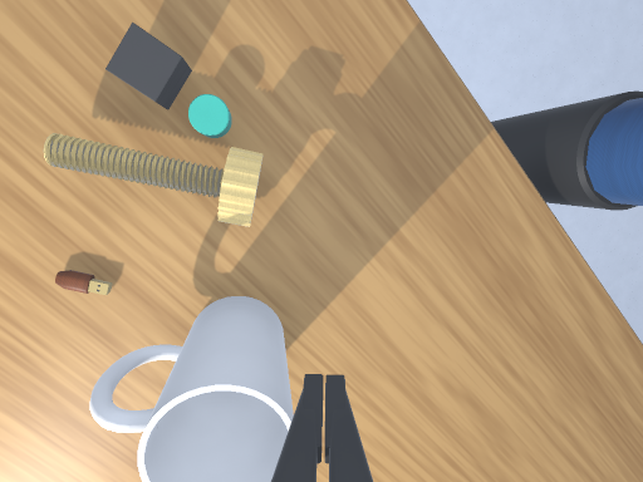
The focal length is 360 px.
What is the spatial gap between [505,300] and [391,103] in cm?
19.0

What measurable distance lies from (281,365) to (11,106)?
231mm

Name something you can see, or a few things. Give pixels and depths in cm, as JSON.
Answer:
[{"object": "cube", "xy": [150, 67], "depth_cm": 20.3}, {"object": "plug", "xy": [82, 283], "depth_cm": 23.8}, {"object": "mug", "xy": [212, 419], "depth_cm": 22.8}, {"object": "bolt", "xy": [166, 172], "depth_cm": 21.3}, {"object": "cylinder", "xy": [210, 116], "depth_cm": 22.2}]

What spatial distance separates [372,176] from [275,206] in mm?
75

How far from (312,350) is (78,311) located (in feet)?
0.56

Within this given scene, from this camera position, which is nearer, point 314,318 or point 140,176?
point 140,176

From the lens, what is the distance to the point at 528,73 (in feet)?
3.68

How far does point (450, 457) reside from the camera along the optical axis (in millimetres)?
327

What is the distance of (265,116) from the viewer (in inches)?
9.68

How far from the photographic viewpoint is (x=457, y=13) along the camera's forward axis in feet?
3.46

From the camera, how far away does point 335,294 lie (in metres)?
0.28

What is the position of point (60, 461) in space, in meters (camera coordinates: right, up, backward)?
(-0.197, -0.167, -0.270)

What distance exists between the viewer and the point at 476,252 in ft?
0.96

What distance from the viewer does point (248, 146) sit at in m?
0.25

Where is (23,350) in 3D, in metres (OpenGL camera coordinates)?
(-0.209, -0.077, -0.250)

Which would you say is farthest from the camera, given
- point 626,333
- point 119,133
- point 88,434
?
point 626,333

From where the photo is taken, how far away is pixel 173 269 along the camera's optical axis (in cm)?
25.6

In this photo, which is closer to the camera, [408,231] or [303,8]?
[303,8]
